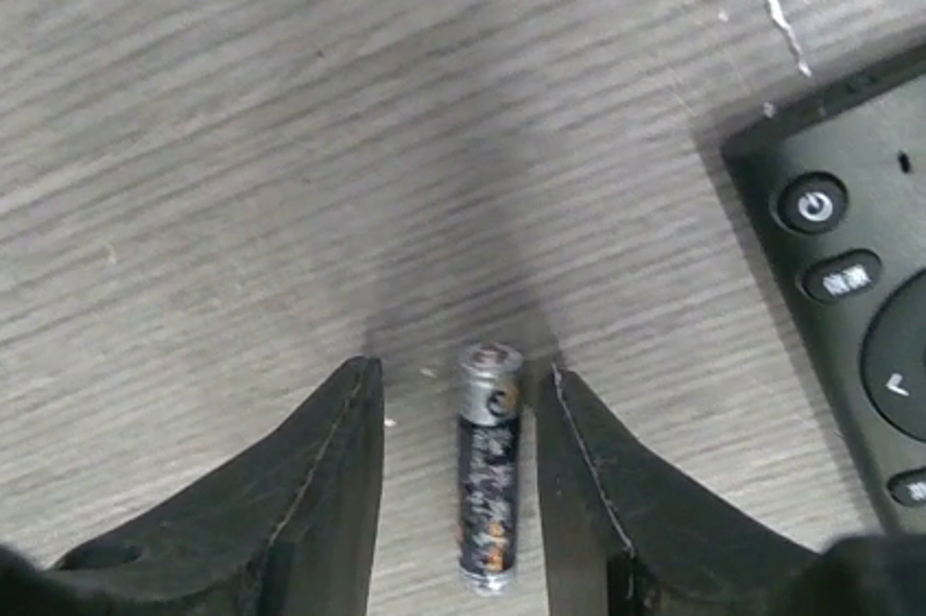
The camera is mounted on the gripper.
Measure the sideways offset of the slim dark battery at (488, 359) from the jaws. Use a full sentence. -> For the fingers to line up with the slim dark battery, the hand should shift 0.005 m to the right.
